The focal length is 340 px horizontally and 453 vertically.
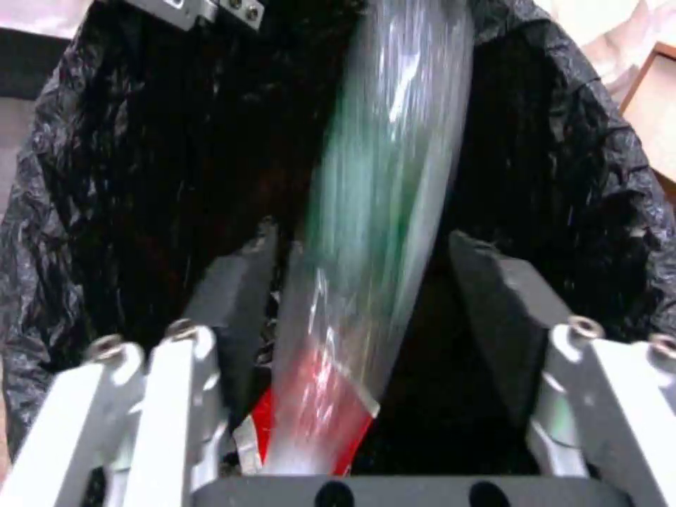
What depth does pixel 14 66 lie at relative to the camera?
45.5 cm

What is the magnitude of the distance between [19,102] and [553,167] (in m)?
0.674

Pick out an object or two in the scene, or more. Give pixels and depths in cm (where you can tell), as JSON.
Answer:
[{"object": "green label", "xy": [384, 169]}, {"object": "bin", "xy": [577, 141], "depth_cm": 17.4}]

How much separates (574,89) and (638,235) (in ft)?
0.201

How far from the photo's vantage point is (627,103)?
76.2 centimetres

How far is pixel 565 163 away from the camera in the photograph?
0.182 meters

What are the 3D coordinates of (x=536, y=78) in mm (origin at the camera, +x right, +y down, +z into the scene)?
(107, -72, 185)

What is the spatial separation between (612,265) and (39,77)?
0.657 m

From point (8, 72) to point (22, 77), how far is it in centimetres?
1.4

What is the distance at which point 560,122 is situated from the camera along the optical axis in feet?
0.592

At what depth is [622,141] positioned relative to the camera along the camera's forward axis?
157 mm

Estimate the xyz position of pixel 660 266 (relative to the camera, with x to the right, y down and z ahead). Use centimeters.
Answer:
(13.7, 0.4, 14.5)

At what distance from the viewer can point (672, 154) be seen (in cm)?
69.3

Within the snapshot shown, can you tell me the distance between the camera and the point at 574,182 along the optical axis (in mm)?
179

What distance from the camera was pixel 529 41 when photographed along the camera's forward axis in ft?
0.592
